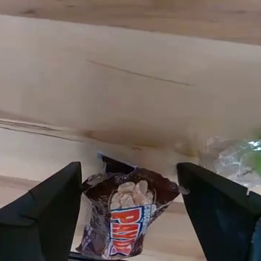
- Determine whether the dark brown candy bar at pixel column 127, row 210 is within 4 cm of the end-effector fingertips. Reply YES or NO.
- YES
